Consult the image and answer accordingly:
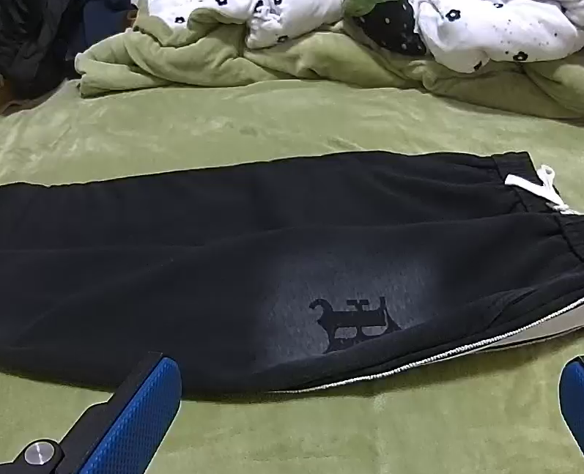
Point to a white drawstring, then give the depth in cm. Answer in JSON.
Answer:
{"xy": [543, 183], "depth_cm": 46.1}

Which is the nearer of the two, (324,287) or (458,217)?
(324,287)

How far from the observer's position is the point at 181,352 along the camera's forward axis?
0.33 meters

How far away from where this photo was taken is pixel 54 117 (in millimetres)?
842

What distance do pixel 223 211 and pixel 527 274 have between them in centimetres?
32.9

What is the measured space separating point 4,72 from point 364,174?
865mm

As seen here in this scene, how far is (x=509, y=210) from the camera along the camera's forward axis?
44.5cm

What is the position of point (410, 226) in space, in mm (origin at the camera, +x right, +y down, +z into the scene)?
(108, -10, 404)

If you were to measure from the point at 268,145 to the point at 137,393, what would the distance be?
57.4 centimetres

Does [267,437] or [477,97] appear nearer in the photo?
[267,437]

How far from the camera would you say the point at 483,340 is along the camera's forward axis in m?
0.30

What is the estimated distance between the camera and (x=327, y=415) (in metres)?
0.30

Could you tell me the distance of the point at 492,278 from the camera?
1.188ft

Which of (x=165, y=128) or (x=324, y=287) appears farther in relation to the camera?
(x=165, y=128)

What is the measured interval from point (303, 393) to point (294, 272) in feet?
0.35

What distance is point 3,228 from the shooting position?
521 mm

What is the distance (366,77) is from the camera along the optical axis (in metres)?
0.81

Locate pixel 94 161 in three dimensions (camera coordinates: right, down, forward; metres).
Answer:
(-0.313, -0.114, 0.654)
